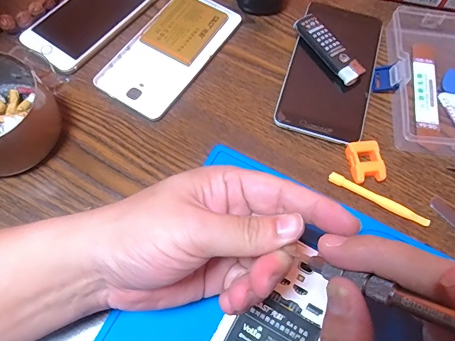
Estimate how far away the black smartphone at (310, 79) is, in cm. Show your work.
Edge pixels: (349, 10), (315, 138)
Real span across the view: about 12.2 cm
Span in the image = sqrt((349 - 315)^2 + (138 - 10)^2) = 132 px
Focal length: about 380 px
Depth = focal length * real span / span in the image = 380 * 12.2 / 132 = 35.1 cm
